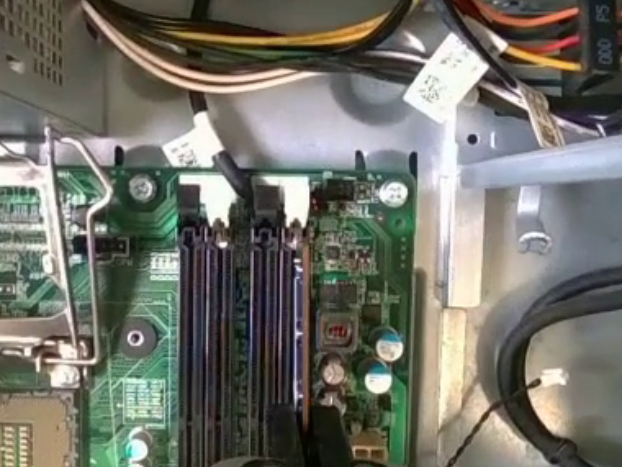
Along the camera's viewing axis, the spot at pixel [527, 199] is 7.4 in out.
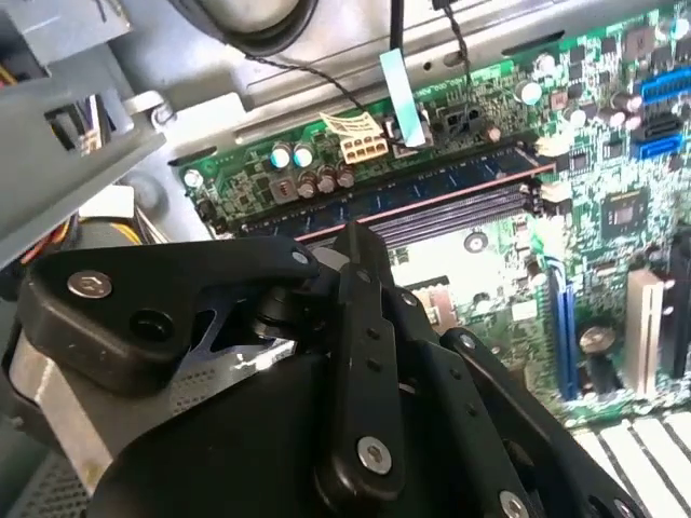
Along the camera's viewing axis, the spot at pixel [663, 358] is 9.7 in out.
